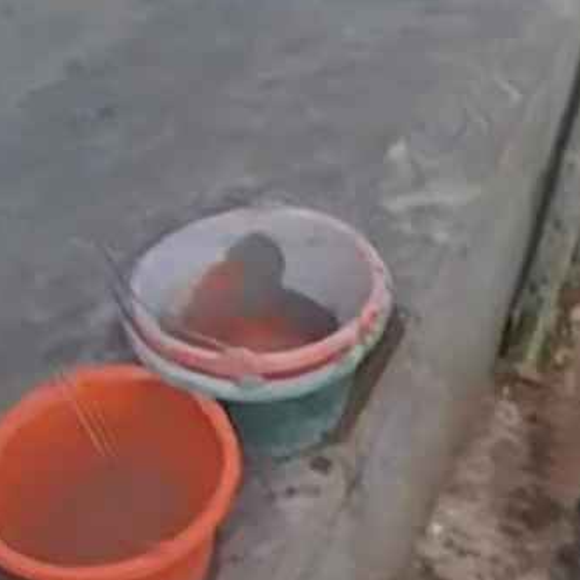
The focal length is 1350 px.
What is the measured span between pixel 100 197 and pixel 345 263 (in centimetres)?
39.4

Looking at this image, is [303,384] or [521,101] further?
[521,101]

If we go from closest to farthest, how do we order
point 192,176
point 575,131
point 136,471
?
point 136,471 < point 192,176 < point 575,131

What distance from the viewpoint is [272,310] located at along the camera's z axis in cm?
151.7

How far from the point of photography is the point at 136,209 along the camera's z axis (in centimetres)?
172.2

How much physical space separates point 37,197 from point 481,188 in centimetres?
58.9

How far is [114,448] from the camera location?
4.277 feet

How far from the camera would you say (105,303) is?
163.5cm

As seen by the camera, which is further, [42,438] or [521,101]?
[521,101]

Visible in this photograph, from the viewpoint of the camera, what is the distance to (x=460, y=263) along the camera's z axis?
5.943 ft

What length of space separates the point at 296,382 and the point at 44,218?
0.527 meters

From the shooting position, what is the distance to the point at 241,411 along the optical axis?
1.433 meters

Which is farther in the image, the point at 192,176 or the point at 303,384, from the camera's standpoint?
the point at 192,176

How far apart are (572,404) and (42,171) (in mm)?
906

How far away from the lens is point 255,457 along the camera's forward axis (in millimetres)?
1460

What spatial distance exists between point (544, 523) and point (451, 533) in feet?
0.484

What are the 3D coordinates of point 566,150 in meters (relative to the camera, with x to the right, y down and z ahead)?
(0.441, -0.222, 2.156)

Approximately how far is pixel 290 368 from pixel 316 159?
22.89 inches

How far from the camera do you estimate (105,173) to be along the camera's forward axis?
180.2 cm

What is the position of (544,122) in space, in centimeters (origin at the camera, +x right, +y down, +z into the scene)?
(38.0, -24.9, 202.6)

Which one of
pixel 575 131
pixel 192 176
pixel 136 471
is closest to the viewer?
pixel 136 471

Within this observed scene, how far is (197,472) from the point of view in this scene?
4.194ft

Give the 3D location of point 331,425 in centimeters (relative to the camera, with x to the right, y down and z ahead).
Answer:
(4.6, 15.1, 150.5)
